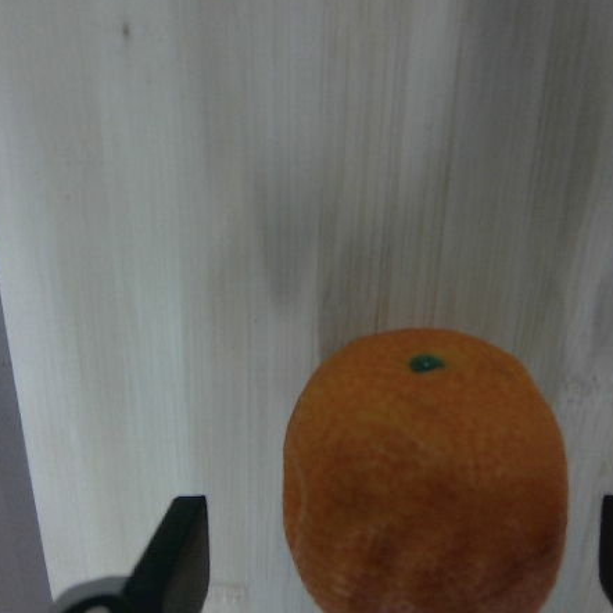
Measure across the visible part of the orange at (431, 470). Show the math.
True span ≈ 6.5 cm
Endpoints: (285, 470), (566, 470)
Span in the image = 566 - 285 = 281 px
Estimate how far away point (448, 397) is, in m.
0.146
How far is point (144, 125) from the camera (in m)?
0.172
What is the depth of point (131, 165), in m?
0.176
